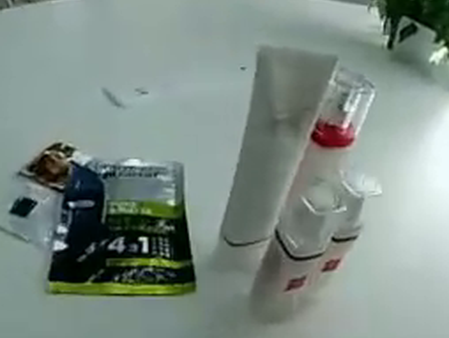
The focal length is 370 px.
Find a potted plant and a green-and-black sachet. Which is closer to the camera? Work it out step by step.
Potted plant: at (426, 0), depth ≈ 70.9 cm
Green-and-black sachet: at (122, 229), depth ≈ 31.8 cm
Depths: 31.8 < 70.9
Closer to the camera: green-and-black sachet
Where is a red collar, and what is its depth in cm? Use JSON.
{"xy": [333, 131], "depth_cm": 24.5}
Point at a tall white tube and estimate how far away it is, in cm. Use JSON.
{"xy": [266, 142], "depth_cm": 22.0}
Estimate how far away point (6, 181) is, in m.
0.339
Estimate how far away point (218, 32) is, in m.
0.710
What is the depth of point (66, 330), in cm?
25.0
